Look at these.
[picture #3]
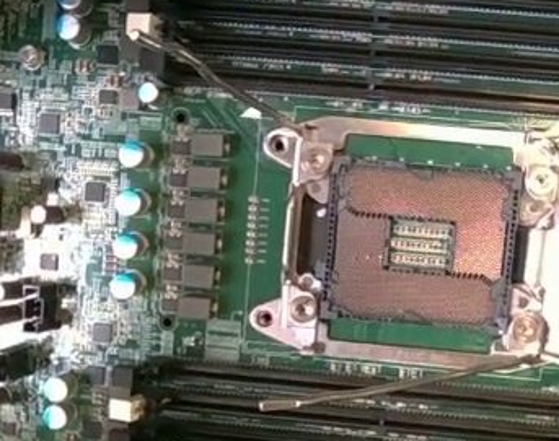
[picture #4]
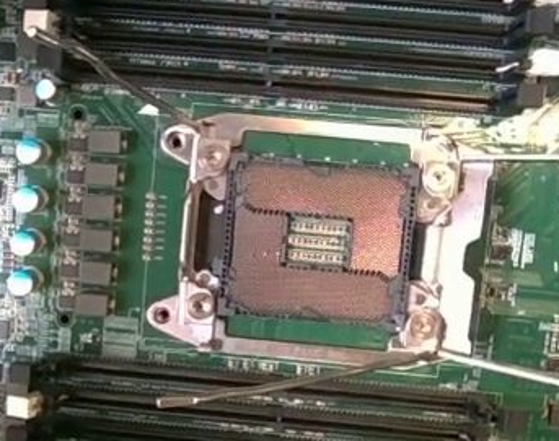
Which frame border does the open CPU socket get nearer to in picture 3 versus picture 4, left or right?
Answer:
Right.
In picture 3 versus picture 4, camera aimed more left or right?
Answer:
Left.
